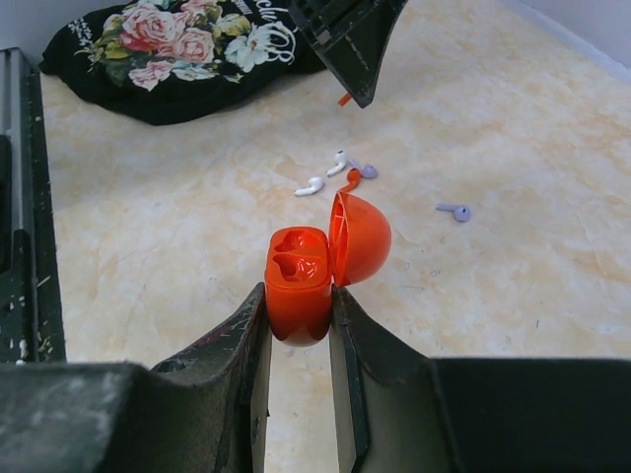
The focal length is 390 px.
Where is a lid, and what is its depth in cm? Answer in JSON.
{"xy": [360, 236], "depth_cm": 11.2}
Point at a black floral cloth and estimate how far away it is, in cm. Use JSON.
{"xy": [156, 61], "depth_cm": 47.0}
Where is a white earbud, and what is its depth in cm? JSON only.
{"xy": [316, 182], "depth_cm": 39.8}
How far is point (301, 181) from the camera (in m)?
0.41
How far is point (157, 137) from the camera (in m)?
0.45
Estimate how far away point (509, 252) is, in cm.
35.7
